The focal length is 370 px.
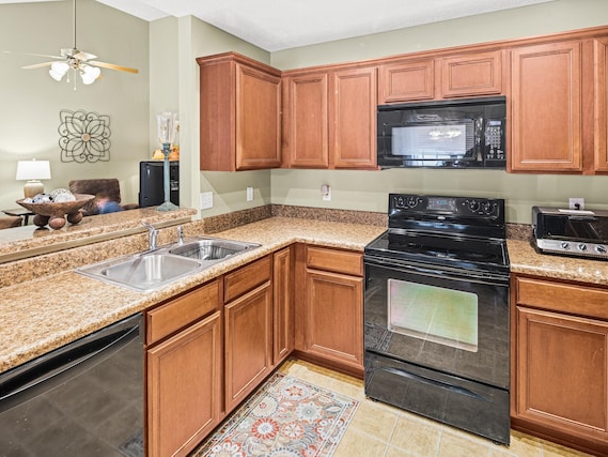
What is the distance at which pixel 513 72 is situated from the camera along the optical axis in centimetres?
215

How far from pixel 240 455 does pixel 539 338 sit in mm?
1603

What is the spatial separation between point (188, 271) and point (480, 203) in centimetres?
188

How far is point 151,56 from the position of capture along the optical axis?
9.85 ft

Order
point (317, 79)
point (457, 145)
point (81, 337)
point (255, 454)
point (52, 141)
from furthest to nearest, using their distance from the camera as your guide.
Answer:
point (52, 141) > point (317, 79) > point (457, 145) > point (255, 454) > point (81, 337)

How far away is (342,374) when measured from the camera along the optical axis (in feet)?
8.47

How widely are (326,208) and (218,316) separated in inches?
60.5

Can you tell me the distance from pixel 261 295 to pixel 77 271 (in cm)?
97

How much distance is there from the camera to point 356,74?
260 cm

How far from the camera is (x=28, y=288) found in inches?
61.8

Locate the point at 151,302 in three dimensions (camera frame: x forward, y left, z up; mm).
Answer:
(1466, 596, -288)

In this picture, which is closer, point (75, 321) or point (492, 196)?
point (75, 321)

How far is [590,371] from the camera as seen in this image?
5.88 ft

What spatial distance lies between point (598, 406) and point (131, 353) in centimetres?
213

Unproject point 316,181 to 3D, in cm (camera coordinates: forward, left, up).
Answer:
(319, -11, 40)

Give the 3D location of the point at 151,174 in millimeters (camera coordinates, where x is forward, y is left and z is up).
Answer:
(3140, 1277, 447)

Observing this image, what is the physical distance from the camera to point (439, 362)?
2081 mm

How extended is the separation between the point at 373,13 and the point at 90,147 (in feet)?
13.0

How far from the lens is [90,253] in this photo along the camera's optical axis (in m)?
1.92

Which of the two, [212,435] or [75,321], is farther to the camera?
[212,435]

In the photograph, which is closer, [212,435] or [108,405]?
[108,405]

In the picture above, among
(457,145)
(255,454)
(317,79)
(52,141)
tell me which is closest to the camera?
(255,454)

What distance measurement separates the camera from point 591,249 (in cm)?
194
